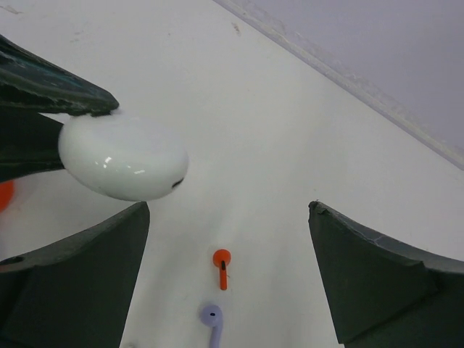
Q1. If the white earbud located at 127,159 were dragged vertically to the bottom of the photo, would the bottom-right quarter contain it?
A1. No.

Q2. If pixel rows were numbered from the bottom of the photo upward, which of the white earbud located at 127,159 or the purple earbud located at 212,313 would sit on a lower-numbered row?
A2. The purple earbud.

Q3. Relative to the white earbud located at 127,159, does the purple earbud located at 212,313 belong to the foreground or the background of the shot?
A3. The background.

Q4. If the two objects were actually the same size, which would look smaller in the image, the white earbud located at 127,159 or the purple earbud located at 212,313?
A4. The purple earbud.

Q5. If the purple earbud located at 212,313 and the white earbud located at 127,159 swapped places, on which side of the purple earbud located at 212,313 would the white earbud located at 127,159 then be in the image, left or right?
A5. Right.

